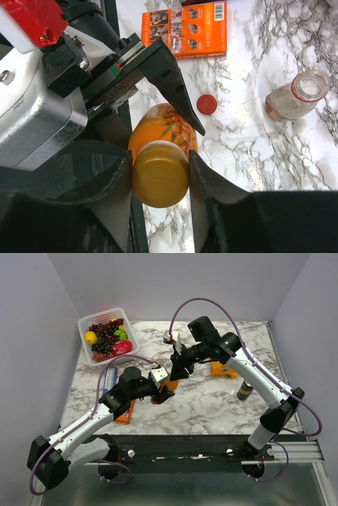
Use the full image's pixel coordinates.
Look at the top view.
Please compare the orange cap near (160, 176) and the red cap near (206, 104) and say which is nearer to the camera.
the orange cap
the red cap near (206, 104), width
0.040 meters
